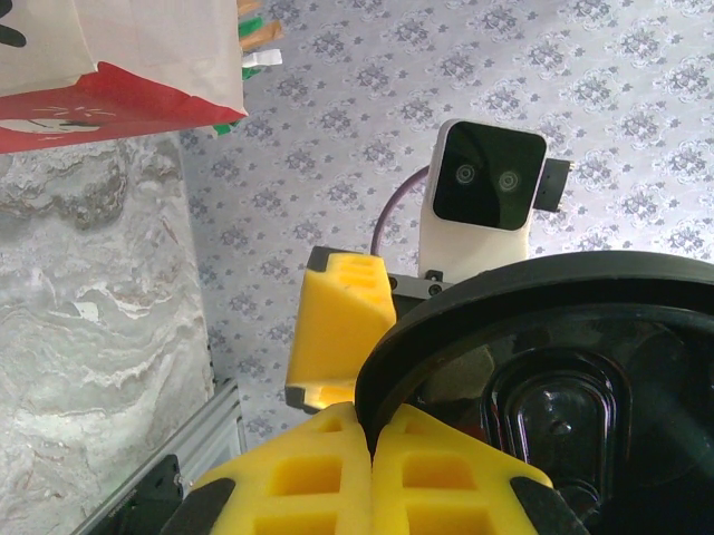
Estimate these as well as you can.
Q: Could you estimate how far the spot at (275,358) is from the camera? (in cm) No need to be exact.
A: Roughly 77 centimetres.
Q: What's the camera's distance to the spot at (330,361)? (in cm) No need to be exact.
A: Close to 12 centimetres.
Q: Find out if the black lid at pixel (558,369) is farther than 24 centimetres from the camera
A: No.
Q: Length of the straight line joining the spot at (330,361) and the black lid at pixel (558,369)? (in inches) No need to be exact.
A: Somewhere around 2 inches.
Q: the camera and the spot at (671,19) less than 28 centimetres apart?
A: No.
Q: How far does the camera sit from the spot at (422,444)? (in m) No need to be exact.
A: About 0.07 metres from the camera.
